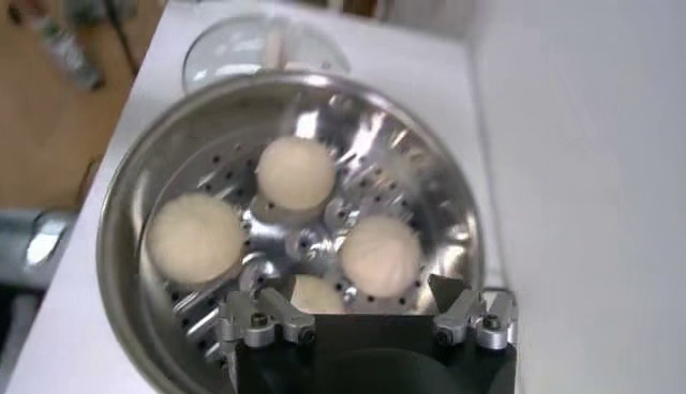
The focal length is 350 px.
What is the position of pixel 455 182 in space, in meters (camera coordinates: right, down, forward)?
(0.099, -0.015, 0.320)

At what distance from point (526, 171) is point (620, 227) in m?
0.18

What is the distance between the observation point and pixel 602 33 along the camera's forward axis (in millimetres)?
446

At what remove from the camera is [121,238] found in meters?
0.26

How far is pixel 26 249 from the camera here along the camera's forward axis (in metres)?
0.92

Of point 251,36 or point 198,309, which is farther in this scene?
point 251,36

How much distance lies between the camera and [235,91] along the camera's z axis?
1.051 feet

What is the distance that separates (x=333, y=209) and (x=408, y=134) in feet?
0.35

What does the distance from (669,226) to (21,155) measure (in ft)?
5.63

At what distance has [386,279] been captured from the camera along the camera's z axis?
30.8cm

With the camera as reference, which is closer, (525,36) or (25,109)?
(525,36)

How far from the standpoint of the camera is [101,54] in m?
1.48

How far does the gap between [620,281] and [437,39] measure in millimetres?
579

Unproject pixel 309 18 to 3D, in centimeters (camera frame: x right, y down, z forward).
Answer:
(-7.5, -35.6, 69.1)

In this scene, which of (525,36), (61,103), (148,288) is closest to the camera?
(148,288)

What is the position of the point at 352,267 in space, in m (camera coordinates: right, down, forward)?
(0.005, 0.062, 0.317)

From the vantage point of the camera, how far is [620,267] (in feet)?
1.21

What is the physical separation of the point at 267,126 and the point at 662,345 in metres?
0.43

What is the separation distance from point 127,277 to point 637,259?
467 millimetres

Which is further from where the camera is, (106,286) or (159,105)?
(159,105)

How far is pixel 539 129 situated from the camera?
530 mm

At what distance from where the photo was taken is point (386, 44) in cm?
70.5

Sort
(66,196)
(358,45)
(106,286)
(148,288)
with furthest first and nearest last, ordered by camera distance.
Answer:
(66,196), (358,45), (148,288), (106,286)
